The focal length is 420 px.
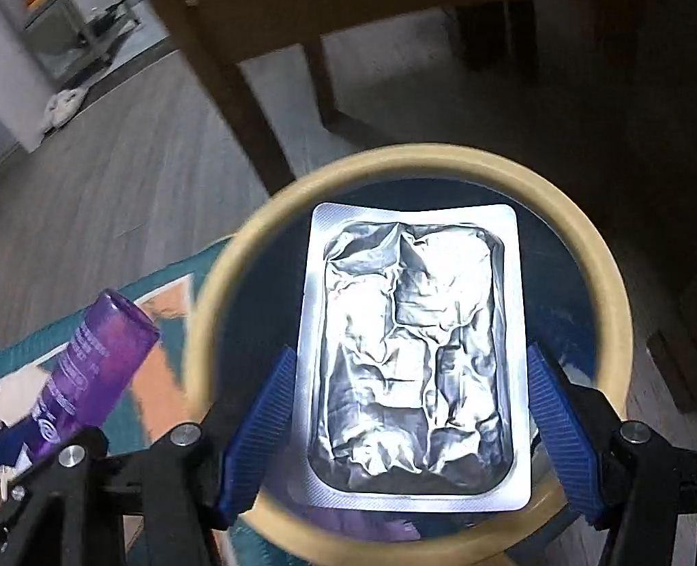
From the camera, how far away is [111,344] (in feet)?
0.474

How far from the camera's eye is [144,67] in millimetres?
1330

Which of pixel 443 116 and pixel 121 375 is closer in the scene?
pixel 121 375

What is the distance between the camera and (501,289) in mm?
120

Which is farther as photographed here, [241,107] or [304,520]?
[241,107]

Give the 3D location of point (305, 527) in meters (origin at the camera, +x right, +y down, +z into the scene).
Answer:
(-0.026, 0.122, 0.184)

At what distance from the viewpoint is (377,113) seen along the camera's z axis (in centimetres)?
71.6

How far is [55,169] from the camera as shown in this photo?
118.0 cm

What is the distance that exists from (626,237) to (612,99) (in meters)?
0.229

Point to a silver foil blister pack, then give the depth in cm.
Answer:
(413, 349), 11.6 cm

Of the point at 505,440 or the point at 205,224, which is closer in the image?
the point at 505,440

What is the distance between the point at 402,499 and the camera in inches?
4.18

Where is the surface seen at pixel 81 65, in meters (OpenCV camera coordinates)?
(-1.393, -1.027, 1.581)

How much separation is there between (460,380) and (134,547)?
28.5 centimetres

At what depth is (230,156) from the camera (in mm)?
798

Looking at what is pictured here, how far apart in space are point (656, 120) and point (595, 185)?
0.957 ft

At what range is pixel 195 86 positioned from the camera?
1.045 meters

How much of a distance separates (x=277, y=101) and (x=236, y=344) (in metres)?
0.721
